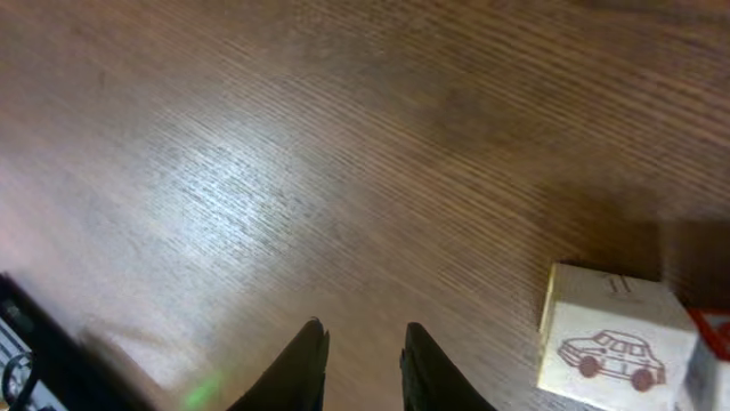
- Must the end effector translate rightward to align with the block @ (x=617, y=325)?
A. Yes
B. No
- A
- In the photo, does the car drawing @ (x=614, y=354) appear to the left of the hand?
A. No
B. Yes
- A
